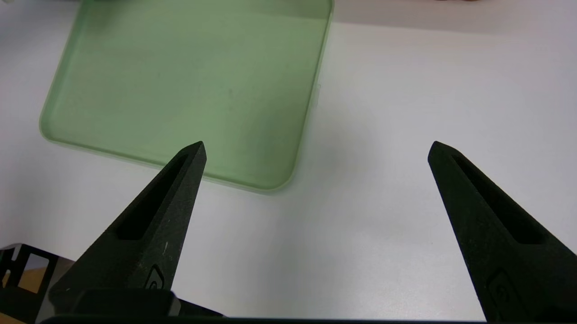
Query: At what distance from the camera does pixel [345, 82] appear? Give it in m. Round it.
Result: 0.35 m
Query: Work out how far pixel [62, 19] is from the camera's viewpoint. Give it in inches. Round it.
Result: 18 in
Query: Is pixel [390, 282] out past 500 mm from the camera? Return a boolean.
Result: False
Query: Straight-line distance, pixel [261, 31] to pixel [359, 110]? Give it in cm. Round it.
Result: 17 cm
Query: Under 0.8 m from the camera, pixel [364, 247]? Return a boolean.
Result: True
